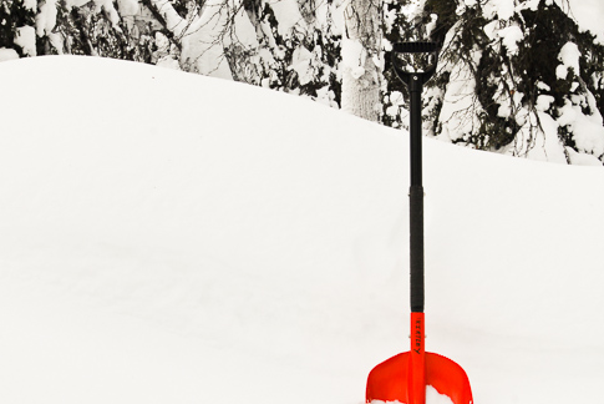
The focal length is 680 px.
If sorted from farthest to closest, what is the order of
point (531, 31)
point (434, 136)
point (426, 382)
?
point (434, 136) > point (531, 31) > point (426, 382)

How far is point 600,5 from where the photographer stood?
5.30 metres

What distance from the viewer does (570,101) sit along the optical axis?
19.5 feet

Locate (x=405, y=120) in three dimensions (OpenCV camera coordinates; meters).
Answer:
(1.79, -1.41, 11.88)

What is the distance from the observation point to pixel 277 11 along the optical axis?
29.5 ft

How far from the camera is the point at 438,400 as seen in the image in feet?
7.95

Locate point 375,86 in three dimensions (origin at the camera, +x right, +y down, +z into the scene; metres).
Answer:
(0.64, -1.00, 5.94)

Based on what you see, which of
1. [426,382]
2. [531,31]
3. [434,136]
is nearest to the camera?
[426,382]

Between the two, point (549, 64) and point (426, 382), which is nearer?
point (426, 382)

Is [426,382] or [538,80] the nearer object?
[426,382]

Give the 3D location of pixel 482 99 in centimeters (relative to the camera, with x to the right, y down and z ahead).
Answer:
(167, -95, 636)

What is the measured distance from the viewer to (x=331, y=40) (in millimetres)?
11887

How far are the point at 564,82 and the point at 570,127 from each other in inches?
15.9

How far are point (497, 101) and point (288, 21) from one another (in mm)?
3903

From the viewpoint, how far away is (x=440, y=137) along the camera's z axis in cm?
707

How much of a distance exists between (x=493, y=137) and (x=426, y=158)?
3.28 meters

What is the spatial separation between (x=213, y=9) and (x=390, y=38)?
13.6 feet

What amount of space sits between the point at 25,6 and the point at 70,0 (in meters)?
1.54

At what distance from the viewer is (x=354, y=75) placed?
5874mm

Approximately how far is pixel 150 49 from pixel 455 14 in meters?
4.67

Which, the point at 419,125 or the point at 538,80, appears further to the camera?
the point at 538,80

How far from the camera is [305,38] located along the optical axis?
406 inches

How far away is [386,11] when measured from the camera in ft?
33.1
